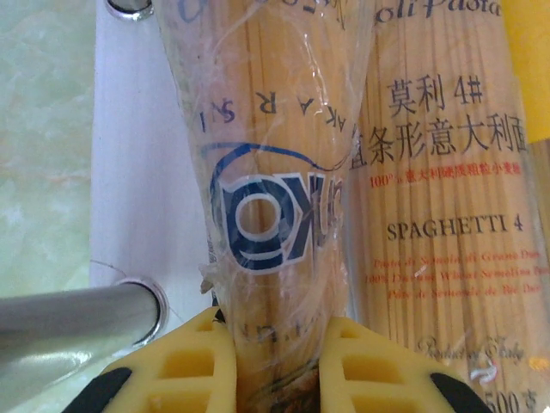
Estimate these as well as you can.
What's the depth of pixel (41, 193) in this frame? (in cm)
22.5 cm or so.
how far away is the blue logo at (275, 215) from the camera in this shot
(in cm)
About 6.6 cm.
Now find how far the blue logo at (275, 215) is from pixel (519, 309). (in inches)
Around 3.1 in.
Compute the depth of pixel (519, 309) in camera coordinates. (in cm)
Maybe 9.3 cm.
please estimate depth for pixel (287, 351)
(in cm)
Roughly 6.7 cm.
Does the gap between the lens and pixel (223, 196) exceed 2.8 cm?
yes
